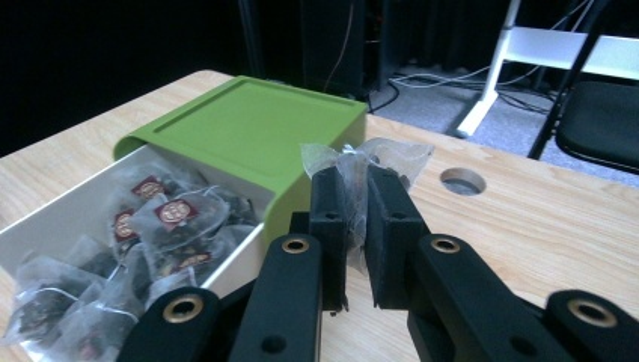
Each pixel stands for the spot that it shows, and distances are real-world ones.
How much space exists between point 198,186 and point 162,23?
1172 millimetres

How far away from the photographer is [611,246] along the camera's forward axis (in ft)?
0.98

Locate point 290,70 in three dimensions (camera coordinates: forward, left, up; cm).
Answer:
(161.9, 13.9, 55.3)

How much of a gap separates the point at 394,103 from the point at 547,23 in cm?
78.4

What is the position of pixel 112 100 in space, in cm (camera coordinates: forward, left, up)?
(106.2, 67.3, 26.7)

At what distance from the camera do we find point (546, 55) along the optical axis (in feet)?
4.85

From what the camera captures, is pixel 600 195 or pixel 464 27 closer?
pixel 600 195

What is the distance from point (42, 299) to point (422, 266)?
22.8 cm

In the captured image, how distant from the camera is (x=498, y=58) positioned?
1.55 metres

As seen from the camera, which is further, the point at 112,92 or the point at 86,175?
the point at 112,92

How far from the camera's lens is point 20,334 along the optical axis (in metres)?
0.19

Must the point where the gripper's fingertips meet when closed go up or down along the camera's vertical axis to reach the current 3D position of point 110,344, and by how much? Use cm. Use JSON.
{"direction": "down", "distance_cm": 7.8}

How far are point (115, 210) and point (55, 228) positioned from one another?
3.5cm

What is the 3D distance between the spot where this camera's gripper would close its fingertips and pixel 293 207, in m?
0.09

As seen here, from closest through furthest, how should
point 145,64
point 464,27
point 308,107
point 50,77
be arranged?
point 308,107 → point 50,77 → point 145,64 → point 464,27

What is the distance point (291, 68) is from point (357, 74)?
1.074ft

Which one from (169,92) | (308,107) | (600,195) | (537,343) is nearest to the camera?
(537,343)

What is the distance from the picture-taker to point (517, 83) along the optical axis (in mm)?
1794

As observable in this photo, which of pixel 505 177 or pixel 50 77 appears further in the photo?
pixel 50 77

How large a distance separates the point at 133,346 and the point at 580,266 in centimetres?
35.2

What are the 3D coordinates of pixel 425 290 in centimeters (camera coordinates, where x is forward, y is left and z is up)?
(7.0, -2.3, -2.3)

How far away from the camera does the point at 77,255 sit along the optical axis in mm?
225

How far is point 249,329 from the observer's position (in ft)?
0.17

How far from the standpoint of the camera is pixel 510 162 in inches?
15.70

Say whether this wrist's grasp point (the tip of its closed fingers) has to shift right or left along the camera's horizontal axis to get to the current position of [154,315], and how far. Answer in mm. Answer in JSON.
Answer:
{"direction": "left", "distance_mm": 37}

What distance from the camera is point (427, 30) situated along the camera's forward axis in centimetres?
195.1

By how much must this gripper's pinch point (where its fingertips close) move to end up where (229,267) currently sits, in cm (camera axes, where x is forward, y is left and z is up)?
(5.5, 5.4, -3.6)
